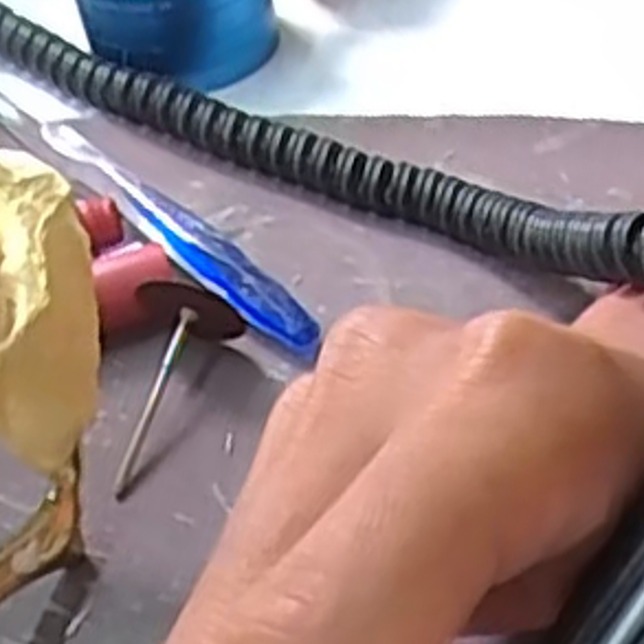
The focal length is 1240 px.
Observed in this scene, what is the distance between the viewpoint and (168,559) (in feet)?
0.839

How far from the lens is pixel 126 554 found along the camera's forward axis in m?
0.259

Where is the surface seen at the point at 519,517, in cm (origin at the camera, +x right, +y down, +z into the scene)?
(2.2, 2.2, 13.8)

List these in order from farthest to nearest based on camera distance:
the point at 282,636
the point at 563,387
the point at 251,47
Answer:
the point at 251,47
the point at 563,387
the point at 282,636

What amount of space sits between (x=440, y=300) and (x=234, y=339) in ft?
0.166

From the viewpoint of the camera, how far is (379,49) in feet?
1.285

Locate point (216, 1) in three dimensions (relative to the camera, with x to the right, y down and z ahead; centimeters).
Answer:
(-3.1, -9.4, 36.6)

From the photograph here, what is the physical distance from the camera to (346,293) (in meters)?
0.305

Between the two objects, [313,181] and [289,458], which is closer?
[289,458]

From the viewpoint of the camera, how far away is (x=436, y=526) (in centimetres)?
13.2

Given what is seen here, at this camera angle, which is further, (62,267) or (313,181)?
(313,181)

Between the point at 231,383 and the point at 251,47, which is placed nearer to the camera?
the point at 231,383

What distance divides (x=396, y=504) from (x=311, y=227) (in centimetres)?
19.7

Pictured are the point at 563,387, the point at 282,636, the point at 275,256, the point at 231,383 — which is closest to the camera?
the point at 282,636

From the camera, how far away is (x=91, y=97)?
0.370 meters

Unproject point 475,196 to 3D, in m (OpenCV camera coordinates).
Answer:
(0.038, -0.031, 0.304)

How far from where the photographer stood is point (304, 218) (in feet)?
1.075

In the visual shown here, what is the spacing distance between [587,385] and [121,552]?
0.138 meters

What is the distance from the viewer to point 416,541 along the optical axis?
0.130 meters

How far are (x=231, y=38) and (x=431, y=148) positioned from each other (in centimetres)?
7.8

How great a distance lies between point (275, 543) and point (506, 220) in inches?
6.40

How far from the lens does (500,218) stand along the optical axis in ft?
0.967

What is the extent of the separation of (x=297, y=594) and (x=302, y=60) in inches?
11.20
